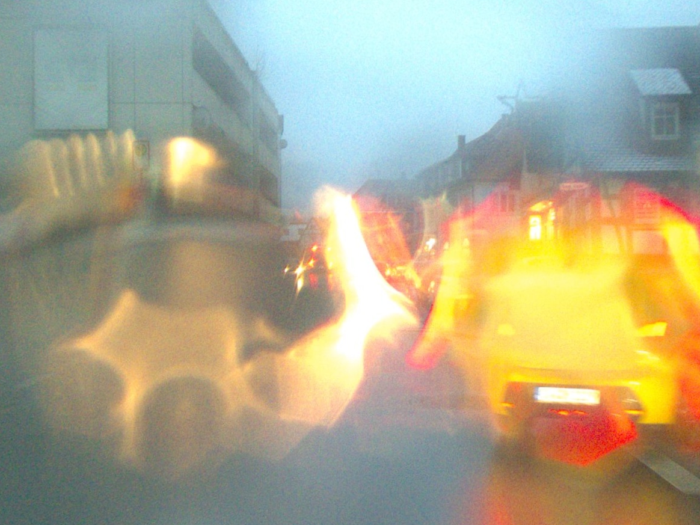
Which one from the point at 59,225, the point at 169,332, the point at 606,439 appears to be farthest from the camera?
the point at 59,225

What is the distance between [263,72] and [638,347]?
49.3m

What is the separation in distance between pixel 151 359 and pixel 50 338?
552 cm

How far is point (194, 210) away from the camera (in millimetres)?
36809

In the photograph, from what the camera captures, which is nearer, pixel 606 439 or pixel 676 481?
pixel 676 481

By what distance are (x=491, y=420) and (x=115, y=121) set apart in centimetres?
3078

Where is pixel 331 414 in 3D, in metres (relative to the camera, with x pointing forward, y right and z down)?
(9.34, -0.17, 1.39)

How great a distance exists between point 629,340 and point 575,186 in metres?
17.7

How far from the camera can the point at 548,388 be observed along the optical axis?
25.0 ft

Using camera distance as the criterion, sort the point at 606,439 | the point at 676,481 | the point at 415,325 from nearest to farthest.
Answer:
1. the point at 676,481
2. the point at 606,439
3. the point at 415,325

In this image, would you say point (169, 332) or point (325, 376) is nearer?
point (325, 376)

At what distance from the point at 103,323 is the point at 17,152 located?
13.1 meters

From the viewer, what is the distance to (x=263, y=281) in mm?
45786

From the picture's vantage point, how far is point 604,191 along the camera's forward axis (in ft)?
93.7

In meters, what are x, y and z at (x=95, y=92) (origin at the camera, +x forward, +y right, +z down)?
(36.28, -9.32, -5.94)

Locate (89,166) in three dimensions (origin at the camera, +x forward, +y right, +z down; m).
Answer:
(36.29, -9.57, -3.35)

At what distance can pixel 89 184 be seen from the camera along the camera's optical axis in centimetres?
3631

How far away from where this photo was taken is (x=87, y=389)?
115ft

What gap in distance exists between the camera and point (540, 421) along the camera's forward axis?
25.0 ft

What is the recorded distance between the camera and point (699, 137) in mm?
18888

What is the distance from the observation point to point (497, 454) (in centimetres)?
765

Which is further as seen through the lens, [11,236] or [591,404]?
[11,236]

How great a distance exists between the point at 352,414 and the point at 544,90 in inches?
668
